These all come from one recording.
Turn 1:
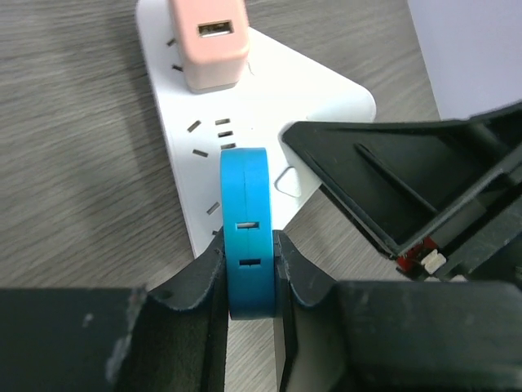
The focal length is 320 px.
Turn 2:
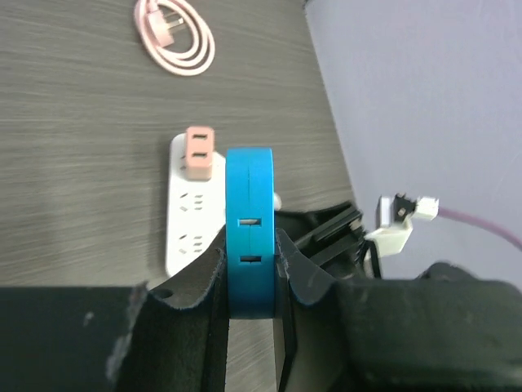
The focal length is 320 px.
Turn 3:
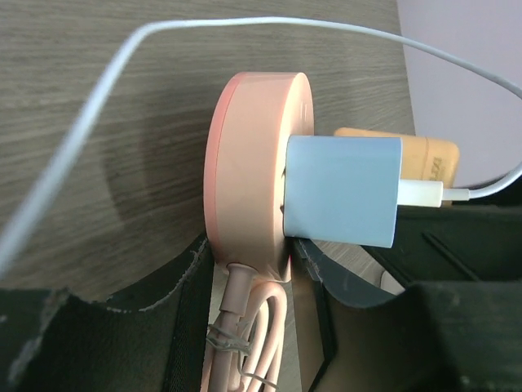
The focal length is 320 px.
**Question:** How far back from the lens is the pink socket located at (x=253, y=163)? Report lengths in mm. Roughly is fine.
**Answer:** 113 millimeters

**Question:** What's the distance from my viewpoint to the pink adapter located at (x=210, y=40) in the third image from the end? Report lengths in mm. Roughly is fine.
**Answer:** 114 millimeters

